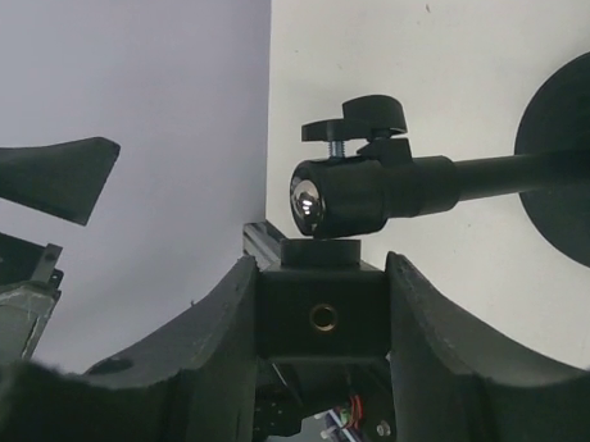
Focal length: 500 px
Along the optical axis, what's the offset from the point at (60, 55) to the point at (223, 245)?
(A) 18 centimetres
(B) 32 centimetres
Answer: (A) 18 centimetres
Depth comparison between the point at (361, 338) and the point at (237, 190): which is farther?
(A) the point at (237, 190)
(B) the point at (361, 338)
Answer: (A) the point at (237, 190)
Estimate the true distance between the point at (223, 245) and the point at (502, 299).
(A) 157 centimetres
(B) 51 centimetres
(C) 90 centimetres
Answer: (B) 51 centimetres
